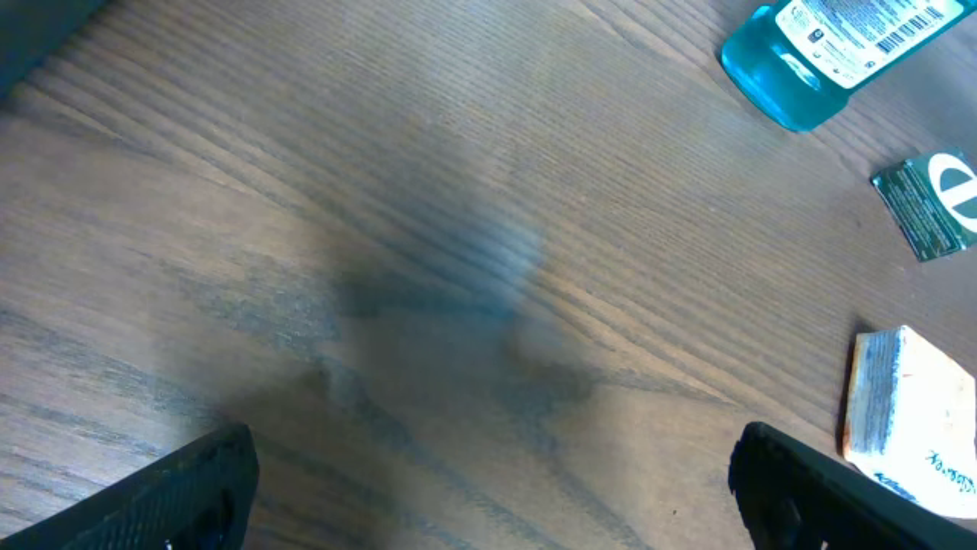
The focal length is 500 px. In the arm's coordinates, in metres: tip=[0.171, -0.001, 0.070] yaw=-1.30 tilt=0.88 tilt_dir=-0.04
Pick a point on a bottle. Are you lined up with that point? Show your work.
Bottle: pixel (812, 48)
Where the gripper would land if lowered straight down: (402, 457)
Offset right in the picture ≈ 0.201 m
Offset up in the picture ≈ 0.212 m
Picture right, in the arm's axes = (cos(yaw), sin(yaw)) = (cos(-1.30), sin(-1.30)) = (0.267, -0.964)
Picture up, in the arm's axes = (-sin(yaw), cos(yaw)) = (0.964, 0.267)
Move = offset right · picture right + offset up · picture up = 0.201 · (0.267, -0.964) + 0.212 · (0.964, 0.267) = (0.258, -0.137) m
Target = tip + move = (0.171, -0.001) + (0.258, -0.137) = (0.429, -0.138) m
Length of the move = √(0.258² + (-0.137)²) = 0.292 m
Lined up (within 0.02 m)? 0.292 ≥ 0.02, so no
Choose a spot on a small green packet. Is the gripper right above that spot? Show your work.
Small green packet: pixel (927, 185)
Where the gripper would land if lowered straight down: (402, 457)
Offset right in the picture ≈ 0.307 m
Offset up in the picture ≈ 0.160 m
Picture right, in the arm's axes = (cos(yaw), sin(yaw)) = (cos(-1.30), sin(-1.30)) = (0.267, -0.964)
Picture up, in the arm's axes = (-sin(yaw), cos(yaw)) = (0.964, 0.267)
Move = offset right · picture right + offset up · picture up = 0.307 · (0.267, -0.964) + 0.160 · (0.964, 0.267) = (0.236, -0.253) m
Target = tip + move = (0.171, -0.001) + (0.236, -0.253) = (0.407, -0.254) m
Length of the move = √(0.236² + (-0.253)²) = 0.346 m
Lined up (within 0.02 m)? 0.346 ≥ 0.02, so no
